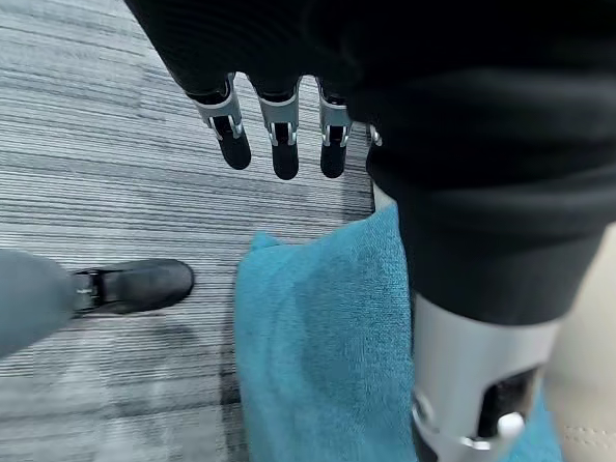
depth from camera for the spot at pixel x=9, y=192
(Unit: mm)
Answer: 431 millimetres
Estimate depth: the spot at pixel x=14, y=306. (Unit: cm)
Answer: 20.9 centimetres
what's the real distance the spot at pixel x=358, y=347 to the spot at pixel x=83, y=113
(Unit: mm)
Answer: 523 millimetres
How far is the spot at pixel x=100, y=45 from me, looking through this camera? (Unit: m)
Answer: 0.516 metres
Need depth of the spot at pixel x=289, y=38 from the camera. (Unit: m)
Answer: 0.070 metres
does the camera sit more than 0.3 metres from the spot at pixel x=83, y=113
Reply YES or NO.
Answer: YES
